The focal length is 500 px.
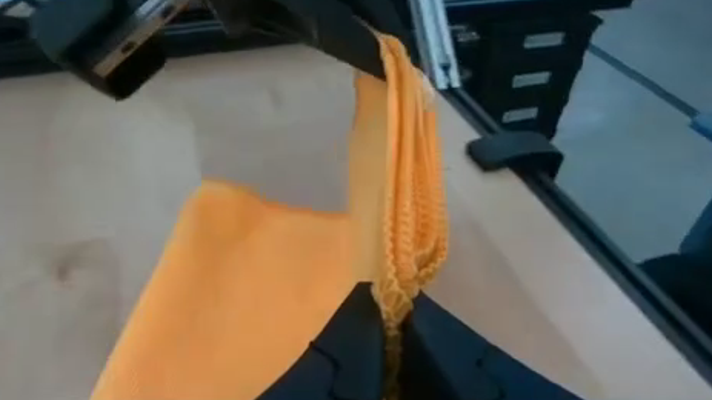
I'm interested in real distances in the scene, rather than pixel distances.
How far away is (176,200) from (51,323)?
91 mm

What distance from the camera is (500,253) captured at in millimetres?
258

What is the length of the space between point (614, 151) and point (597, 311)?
1633mm

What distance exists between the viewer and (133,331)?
8.13 inches

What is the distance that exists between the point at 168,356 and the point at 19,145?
204 mm

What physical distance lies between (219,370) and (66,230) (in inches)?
4.97

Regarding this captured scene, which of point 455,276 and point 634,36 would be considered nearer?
point 455,276

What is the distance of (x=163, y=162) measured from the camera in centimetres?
30.5

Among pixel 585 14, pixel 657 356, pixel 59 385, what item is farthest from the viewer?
pixel 585 14

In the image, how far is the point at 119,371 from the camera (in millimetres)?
193

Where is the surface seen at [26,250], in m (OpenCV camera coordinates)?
(-0.167, 0.025, 0.245)

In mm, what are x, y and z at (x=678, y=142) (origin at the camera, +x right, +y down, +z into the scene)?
(1098, -195, 1725)

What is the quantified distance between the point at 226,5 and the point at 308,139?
0.14 m

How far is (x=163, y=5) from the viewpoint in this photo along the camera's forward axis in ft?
0.63

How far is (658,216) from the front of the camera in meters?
1.43

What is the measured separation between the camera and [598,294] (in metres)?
0.24

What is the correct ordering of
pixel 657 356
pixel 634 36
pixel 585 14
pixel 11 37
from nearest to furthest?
1. pixel 657 356
2. pixel 11 37
3. pixel 585 14
4. pixel 634 36

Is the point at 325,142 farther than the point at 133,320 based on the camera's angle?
Yes

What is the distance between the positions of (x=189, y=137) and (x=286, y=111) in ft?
0.23

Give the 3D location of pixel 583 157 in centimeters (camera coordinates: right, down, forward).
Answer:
(73.5, -13.6, 163.5)

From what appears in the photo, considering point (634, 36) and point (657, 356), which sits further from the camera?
point (634, 36)

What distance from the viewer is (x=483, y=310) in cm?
23.0

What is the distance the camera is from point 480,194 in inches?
11.56
